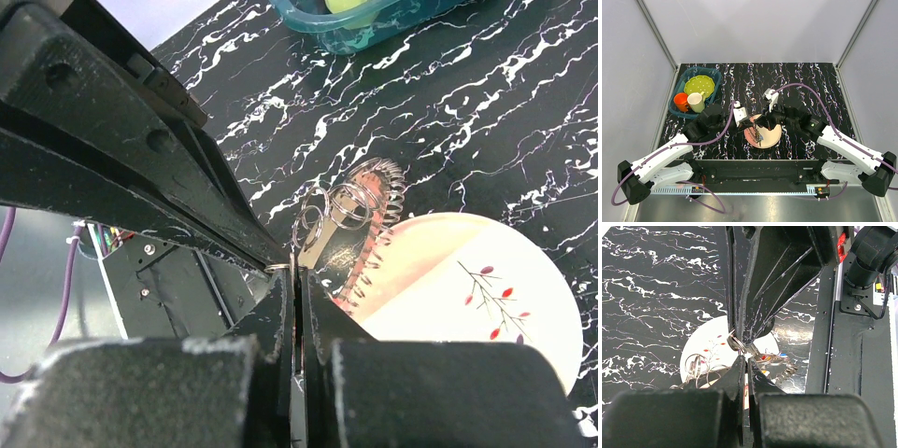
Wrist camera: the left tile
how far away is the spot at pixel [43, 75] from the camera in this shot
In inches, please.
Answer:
3.5
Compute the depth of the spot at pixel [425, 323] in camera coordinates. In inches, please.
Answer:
13.7
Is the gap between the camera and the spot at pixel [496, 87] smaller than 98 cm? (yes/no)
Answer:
yes
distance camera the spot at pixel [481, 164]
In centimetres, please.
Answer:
38.7
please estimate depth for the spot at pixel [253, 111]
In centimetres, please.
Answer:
49.6
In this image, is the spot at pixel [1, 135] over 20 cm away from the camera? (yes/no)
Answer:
no
